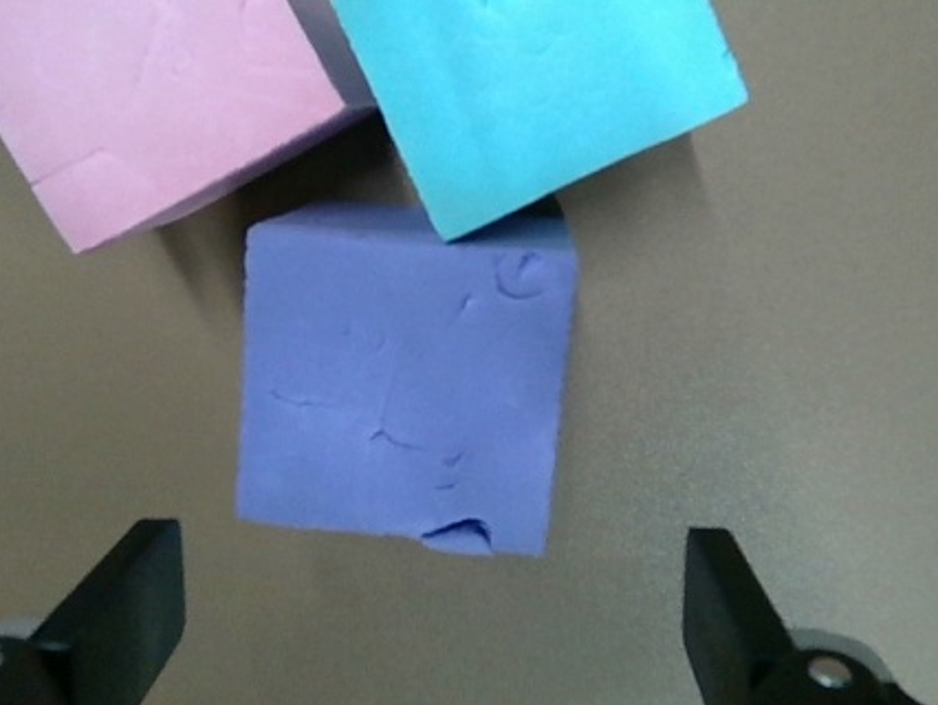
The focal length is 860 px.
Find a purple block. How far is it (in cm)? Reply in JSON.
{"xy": [406, 353], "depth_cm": 16.4}
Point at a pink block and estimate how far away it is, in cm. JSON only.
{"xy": [126, 5], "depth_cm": 15.3}
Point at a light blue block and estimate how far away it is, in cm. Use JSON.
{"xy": [529, 18], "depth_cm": 15.3}
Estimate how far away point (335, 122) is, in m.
0.174
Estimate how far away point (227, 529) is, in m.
0.233
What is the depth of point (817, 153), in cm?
21.1
